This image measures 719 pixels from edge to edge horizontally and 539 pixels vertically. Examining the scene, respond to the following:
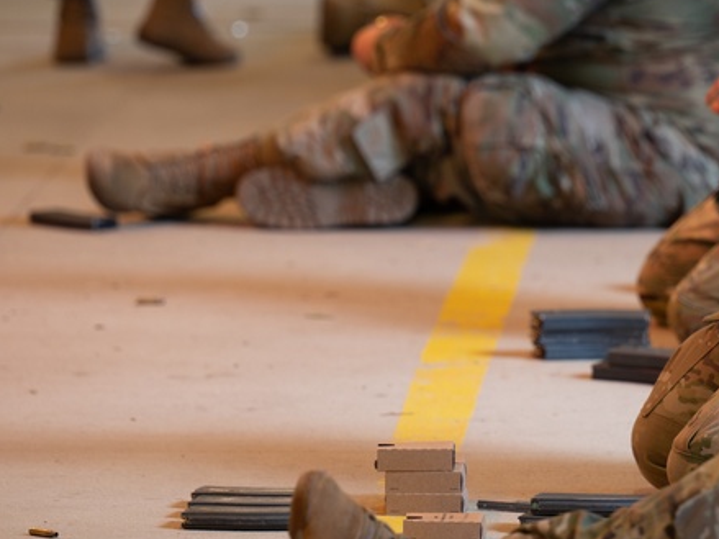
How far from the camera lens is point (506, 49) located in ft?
43.3

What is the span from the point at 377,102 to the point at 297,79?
4.97 meters

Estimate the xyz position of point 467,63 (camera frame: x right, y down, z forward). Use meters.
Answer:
(0.32, -0.61, 13.36)

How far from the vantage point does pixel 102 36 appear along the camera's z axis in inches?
786

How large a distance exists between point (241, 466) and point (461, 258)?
385 cm

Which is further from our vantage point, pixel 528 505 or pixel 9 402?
pixel 9 402

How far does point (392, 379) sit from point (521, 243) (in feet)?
9.26

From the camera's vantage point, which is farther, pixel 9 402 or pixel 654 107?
pixel 654 107

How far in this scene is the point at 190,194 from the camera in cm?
1411

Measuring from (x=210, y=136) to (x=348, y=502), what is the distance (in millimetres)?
9277

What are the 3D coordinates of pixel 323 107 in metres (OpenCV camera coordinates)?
(-0.11, -0.49, 13.74)

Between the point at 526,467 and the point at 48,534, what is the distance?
1261 mm

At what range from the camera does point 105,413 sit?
1046 cm

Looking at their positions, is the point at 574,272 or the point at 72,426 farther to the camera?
the point at 574,272

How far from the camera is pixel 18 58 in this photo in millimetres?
19571

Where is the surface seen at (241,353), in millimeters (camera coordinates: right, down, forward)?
(-297, 211, 11499)

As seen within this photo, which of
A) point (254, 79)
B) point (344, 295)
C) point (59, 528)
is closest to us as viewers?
point (59, 528)

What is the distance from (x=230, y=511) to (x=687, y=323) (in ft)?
8.31

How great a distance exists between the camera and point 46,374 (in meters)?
11.1

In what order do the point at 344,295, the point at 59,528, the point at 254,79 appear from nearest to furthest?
the point at 59,528
the point at 344,295
the point at 254,79

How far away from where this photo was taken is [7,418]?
10368mm

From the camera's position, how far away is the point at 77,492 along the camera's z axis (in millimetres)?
9331

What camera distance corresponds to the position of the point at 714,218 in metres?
11.7
